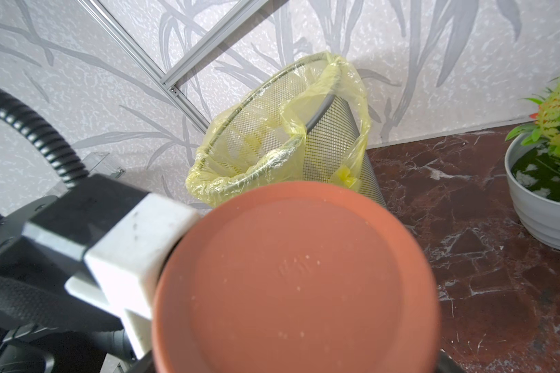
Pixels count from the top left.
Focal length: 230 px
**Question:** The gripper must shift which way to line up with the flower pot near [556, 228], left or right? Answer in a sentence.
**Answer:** For the flower pot near [556, 228], it's right.

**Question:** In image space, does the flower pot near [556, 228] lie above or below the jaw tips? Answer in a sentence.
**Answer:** The flower pot near [556, 228] appears above the jaw tips in the picture.

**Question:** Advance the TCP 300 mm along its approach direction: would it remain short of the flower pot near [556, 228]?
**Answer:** No.

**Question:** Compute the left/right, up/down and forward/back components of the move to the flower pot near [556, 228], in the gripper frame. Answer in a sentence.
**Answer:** It's 288 mm right, 44 mm down and 155 mm forward.

